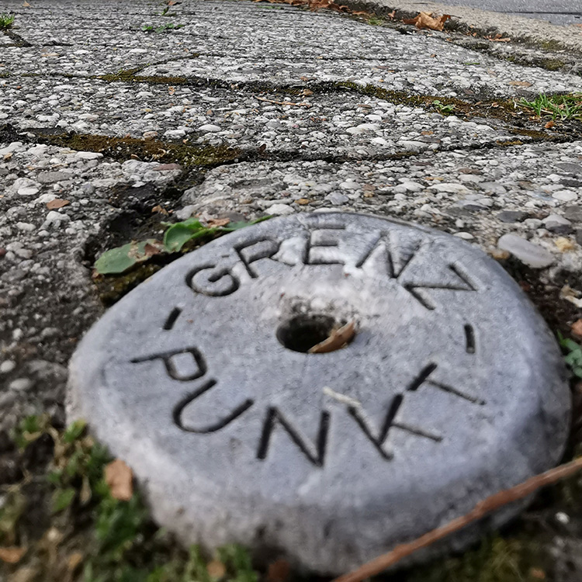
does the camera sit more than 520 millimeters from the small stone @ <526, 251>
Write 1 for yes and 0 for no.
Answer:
0
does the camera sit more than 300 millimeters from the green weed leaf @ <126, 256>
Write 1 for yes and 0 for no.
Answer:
0
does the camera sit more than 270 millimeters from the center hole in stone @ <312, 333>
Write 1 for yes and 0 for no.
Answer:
0
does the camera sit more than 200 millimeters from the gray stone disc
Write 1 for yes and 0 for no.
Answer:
0
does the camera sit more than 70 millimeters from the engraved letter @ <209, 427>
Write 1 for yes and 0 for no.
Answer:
1
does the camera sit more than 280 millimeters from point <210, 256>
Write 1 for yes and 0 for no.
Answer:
0
